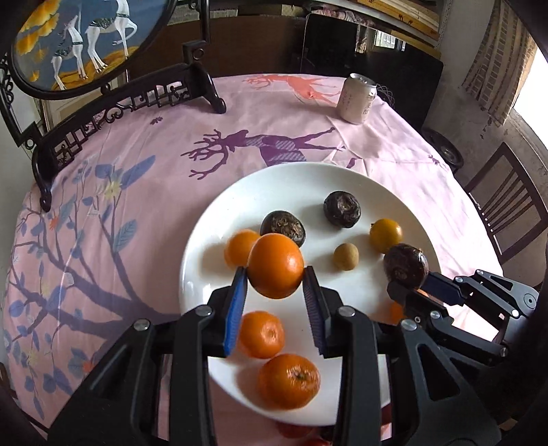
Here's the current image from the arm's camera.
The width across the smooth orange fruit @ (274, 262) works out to 3.1 centimeters.
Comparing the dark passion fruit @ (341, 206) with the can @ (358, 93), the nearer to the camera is the dark passion fruit.
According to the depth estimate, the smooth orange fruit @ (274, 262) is 11.0 centimeters from the camera.
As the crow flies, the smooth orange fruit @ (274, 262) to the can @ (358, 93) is 34.6 centimeters.
